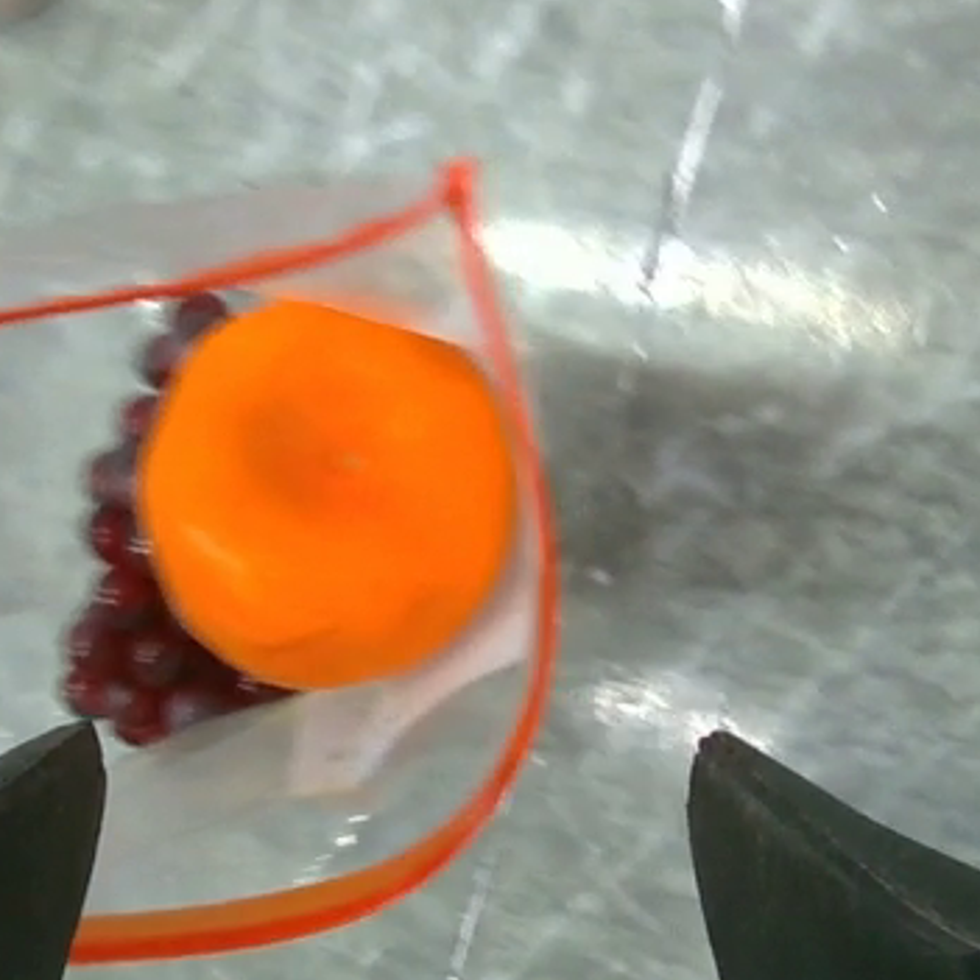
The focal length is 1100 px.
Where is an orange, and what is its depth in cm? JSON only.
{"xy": [328, 478], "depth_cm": 21.9}
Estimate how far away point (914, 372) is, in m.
0.274
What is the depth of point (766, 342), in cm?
29.1
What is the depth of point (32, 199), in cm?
41.7
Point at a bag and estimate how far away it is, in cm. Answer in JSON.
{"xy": [277, 568], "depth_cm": 21.2}
